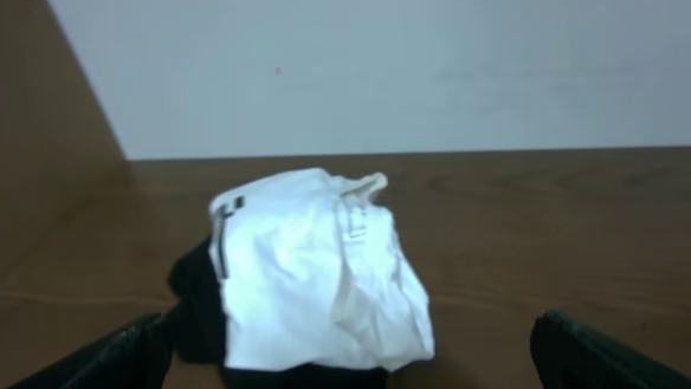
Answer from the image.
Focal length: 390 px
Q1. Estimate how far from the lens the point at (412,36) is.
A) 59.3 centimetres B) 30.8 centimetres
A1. A

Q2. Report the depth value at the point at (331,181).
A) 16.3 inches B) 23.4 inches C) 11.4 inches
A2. A

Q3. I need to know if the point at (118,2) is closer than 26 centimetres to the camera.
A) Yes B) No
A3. B

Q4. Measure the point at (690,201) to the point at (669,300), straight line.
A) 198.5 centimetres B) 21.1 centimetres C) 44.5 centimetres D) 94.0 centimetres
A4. B

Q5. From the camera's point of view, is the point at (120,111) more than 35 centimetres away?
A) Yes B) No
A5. A

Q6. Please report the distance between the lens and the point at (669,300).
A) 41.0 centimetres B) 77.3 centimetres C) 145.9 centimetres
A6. A

